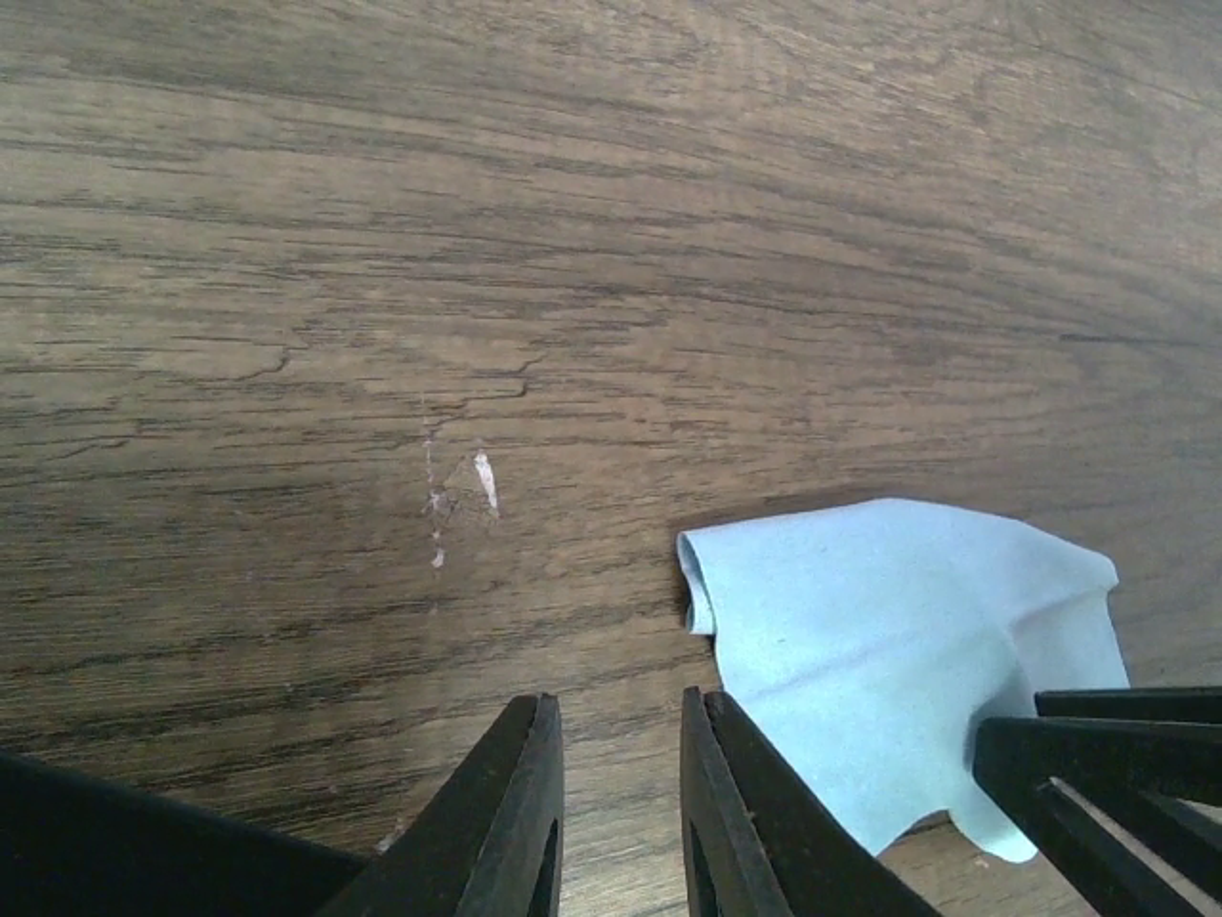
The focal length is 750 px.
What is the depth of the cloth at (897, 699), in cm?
16.8
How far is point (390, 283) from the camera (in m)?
0.145
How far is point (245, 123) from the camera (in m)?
0.141
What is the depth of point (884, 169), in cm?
21.5
